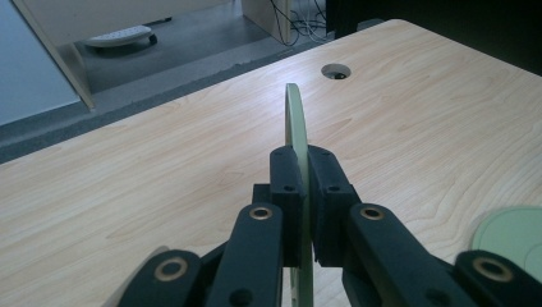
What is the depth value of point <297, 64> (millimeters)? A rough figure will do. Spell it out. four hundred eighty-one millimetres
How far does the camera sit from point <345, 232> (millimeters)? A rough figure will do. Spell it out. seventy-eight millimetres
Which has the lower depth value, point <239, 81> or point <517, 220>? point <517, 220>
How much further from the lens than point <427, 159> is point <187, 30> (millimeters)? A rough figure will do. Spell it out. one thousand five hundred fifty-three millimetres
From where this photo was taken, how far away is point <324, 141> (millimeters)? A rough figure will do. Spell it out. three hundred fifty-nine millimetres
